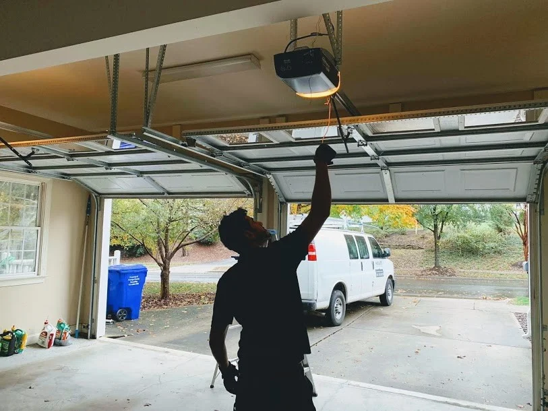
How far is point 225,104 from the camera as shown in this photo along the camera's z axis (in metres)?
4.88

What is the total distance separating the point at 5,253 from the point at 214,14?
5699 millimetres

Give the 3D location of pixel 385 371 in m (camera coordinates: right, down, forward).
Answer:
(1.48, 2.20, 5.34)

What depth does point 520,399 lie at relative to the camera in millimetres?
4445

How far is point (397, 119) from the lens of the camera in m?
2.69

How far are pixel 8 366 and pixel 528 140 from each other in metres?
6.28

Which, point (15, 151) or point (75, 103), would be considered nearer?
point (15, 151)

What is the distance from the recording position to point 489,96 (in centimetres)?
409

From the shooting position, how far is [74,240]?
6.80 meters

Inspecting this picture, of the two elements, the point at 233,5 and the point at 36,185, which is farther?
the point at 36,185

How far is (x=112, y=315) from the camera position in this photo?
7.98 m

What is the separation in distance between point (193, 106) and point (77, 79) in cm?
134

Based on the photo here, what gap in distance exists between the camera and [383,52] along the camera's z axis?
3.31 m

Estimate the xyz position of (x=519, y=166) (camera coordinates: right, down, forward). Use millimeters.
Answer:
(2323, -367, 3818)

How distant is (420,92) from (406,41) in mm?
1192

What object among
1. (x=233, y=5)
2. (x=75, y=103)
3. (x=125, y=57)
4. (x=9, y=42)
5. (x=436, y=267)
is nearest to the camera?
(x=233, y=5)

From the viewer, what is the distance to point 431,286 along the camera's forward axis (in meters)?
14.2

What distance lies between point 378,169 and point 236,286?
9.34 ft

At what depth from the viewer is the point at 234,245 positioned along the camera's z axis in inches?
79.8

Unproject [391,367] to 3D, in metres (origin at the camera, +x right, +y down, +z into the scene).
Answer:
(1.60, 2.21, 5.50)

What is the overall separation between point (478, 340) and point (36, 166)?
752 cm

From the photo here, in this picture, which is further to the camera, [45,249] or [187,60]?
[45,249]

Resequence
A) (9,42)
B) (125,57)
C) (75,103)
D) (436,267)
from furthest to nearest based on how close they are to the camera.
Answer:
(436,267), (75,103), (125,57), (9,42)
